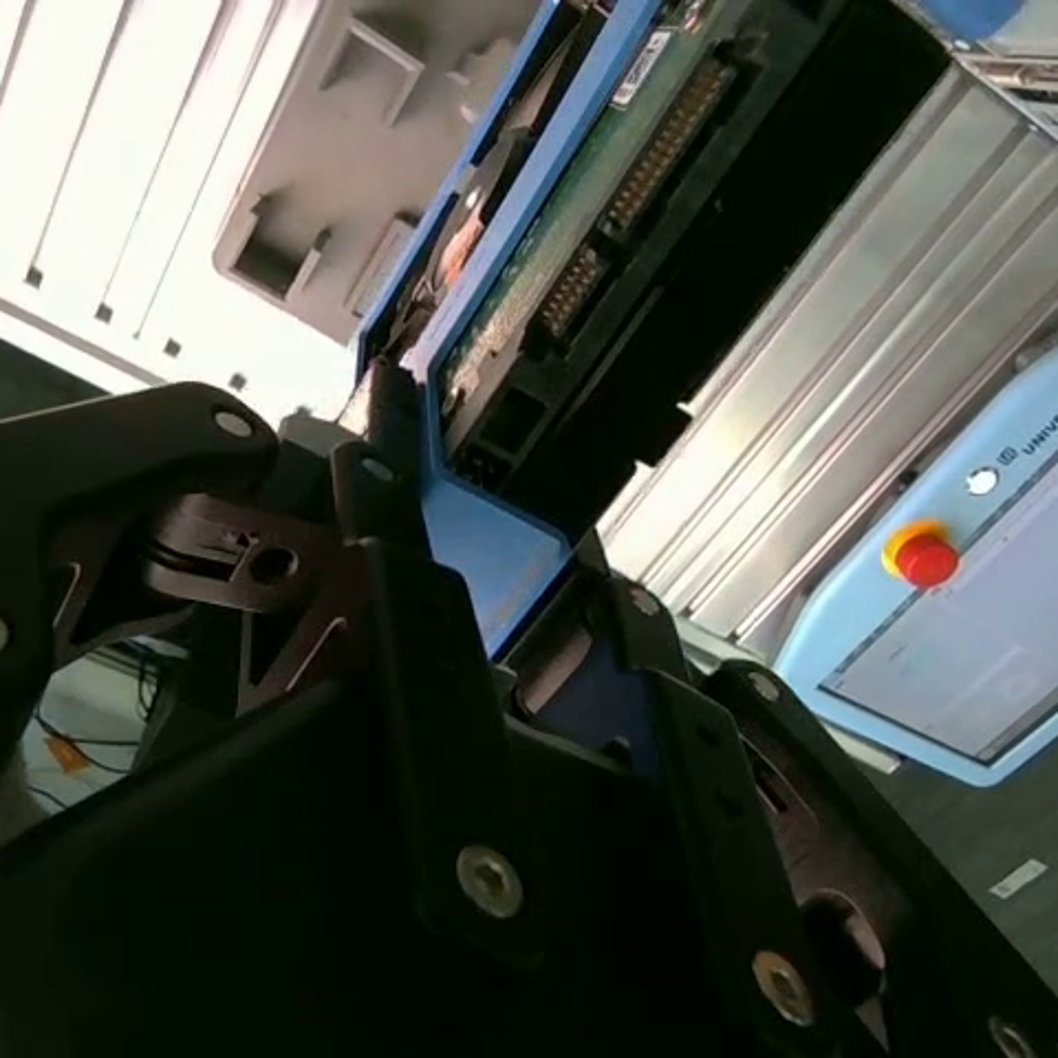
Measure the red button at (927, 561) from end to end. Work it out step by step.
Physical size ≈ 3.1 cm
Edge pixels: (907, 541), (947, 581)
Apparent size = √((947 - 907)² + (581 - 541)²) = 57 px
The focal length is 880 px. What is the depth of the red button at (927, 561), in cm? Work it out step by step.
Distance = focal length × physical size / apparent size = 880 × 3.1 / 57 = 47.9 cm
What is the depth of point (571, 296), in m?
0.130
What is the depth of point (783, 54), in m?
0.113
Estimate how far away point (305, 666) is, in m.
0.102
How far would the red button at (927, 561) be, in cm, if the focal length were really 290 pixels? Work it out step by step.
Distance = focal length × physical size / apparent size = 290 × 3.1 / 57 = 15.8 cm
